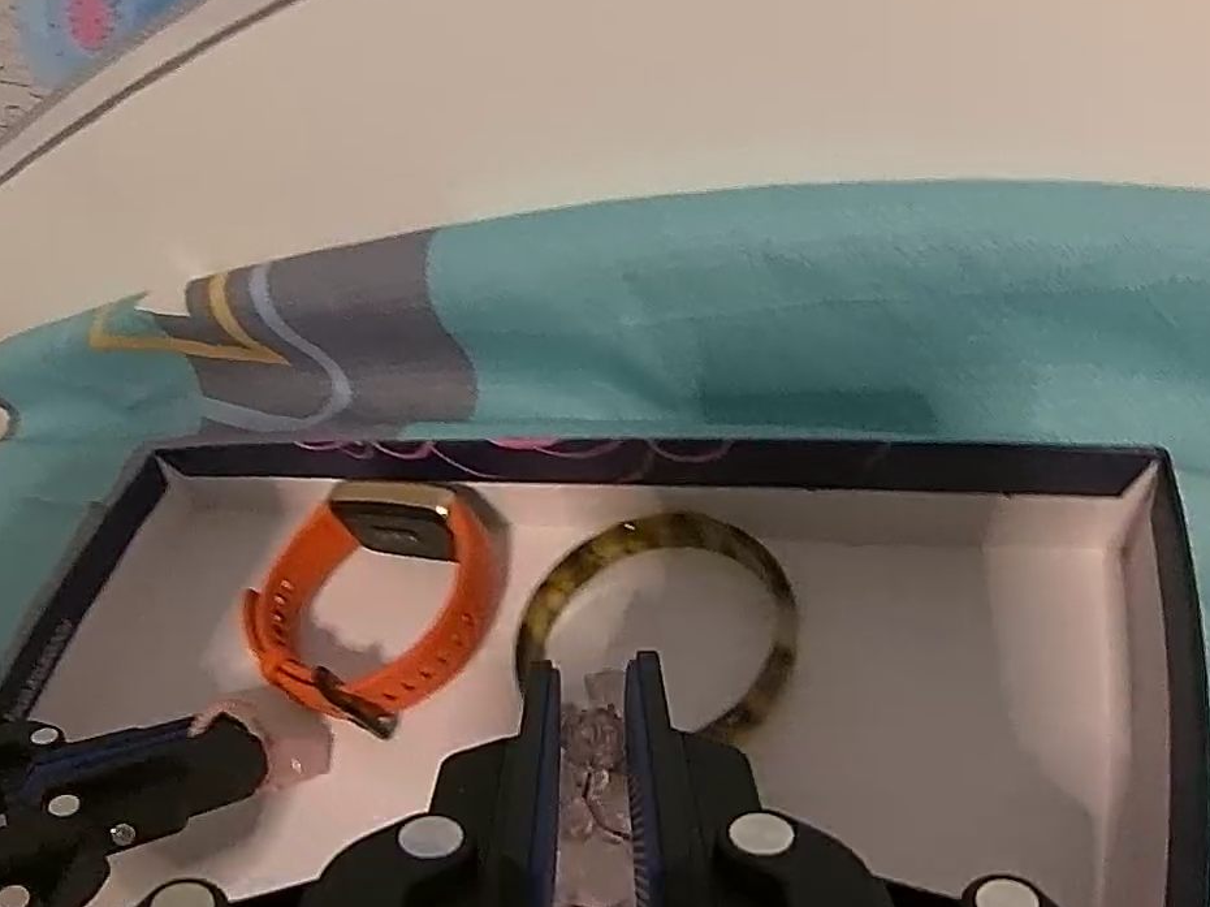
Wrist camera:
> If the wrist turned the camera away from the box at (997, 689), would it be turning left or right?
Left.
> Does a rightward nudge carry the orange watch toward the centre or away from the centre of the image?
Toward the centre.
